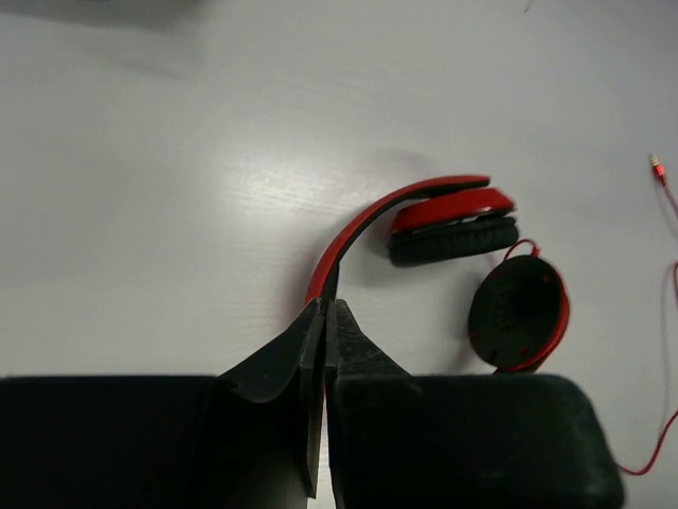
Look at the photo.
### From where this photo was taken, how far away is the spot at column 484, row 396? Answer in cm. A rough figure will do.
3 cm.

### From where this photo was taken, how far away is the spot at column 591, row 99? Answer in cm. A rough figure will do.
42 cm.

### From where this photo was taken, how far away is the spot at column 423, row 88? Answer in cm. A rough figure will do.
34 cm.

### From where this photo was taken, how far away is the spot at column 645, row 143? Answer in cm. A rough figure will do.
45 cm.

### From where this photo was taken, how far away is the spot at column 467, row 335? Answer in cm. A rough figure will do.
34 cm.

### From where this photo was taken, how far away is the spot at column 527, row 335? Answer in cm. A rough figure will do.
29 cm.

